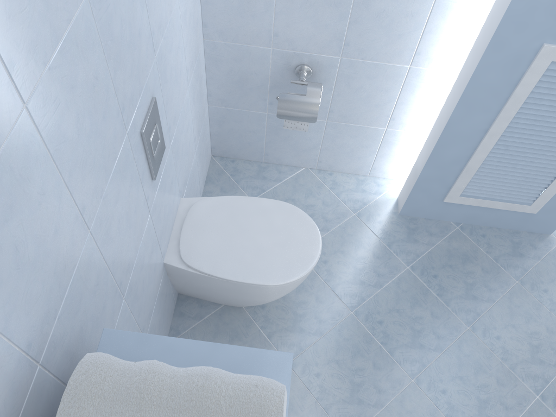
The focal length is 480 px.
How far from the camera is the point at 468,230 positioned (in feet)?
7.15

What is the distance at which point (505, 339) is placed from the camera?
1912mm

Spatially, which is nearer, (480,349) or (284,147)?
(480,349)

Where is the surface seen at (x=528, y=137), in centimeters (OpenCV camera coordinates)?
(88, -25, 170)

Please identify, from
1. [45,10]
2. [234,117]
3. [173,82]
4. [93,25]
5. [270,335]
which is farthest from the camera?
[234,117]

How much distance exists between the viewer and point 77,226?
0.86 m

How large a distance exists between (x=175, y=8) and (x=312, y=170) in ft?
3.73

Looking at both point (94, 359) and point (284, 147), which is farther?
point (284, 147)

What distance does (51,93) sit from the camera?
71 centimetres

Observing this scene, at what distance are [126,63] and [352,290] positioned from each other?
1324mm

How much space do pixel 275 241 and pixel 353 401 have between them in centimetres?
66

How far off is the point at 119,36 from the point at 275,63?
94 cm

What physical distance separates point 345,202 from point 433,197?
0.38 meters

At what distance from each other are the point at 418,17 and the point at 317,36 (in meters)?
0.34

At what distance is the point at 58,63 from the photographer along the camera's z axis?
0.71 meters

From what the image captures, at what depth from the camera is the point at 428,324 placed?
6.31 ft

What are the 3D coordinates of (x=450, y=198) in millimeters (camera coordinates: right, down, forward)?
(730, -43, 2039)

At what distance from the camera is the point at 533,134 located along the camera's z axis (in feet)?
5.55

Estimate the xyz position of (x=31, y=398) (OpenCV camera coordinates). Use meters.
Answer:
(-0.39, 0.30, 0.77)

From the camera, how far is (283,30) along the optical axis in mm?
1680

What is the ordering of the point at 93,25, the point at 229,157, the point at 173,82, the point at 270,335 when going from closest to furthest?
the point at 93,25, the point at 173,82, the point at 270,335, the point at 229,157

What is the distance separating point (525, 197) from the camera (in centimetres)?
198

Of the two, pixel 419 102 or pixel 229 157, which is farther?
pixel 229 157
